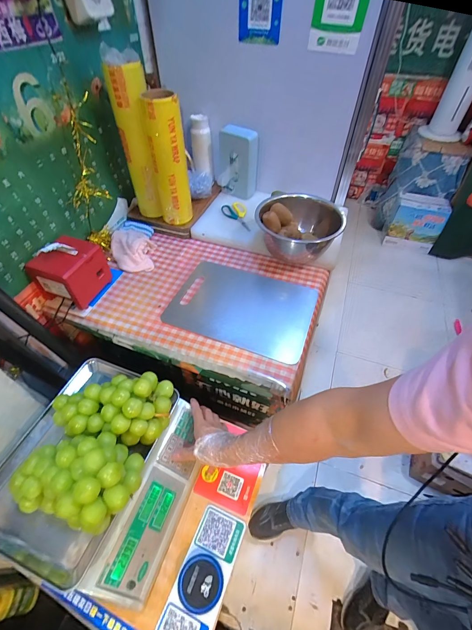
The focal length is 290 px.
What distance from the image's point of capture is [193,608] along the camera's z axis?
1.631ft

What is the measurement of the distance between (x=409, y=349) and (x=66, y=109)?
1.95 metres

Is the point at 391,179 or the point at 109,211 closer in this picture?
the point at 109,211

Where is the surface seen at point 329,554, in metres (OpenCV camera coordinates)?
(0.336, 0.861, 1.042)

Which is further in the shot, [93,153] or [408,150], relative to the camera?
[408,150]

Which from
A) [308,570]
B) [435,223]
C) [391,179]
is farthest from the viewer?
[391,179]

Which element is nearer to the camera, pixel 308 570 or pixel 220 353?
pixel 220 353

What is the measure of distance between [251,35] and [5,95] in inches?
21.46

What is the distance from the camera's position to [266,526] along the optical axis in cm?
103.1

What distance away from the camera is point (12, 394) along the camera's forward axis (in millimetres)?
591

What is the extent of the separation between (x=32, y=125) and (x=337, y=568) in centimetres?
154.8

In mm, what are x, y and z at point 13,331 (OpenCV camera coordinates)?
(-500, 38, 654)

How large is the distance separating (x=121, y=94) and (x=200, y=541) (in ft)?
3.10

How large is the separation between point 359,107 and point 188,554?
3.945ft

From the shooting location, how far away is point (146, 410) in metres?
0.50

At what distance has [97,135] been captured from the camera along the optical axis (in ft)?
2.37

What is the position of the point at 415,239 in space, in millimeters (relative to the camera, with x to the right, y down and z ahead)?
(1396, -588, 2260)

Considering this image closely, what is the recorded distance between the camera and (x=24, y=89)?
0.56 meters

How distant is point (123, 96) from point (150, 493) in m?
0.83

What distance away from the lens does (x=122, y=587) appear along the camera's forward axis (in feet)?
1.57

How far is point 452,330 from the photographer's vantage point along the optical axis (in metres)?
1.80

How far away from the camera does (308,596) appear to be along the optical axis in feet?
3.23

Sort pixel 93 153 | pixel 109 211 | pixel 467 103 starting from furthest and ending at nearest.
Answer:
pixel 467 103, pixel 109 211, pixel 93 153
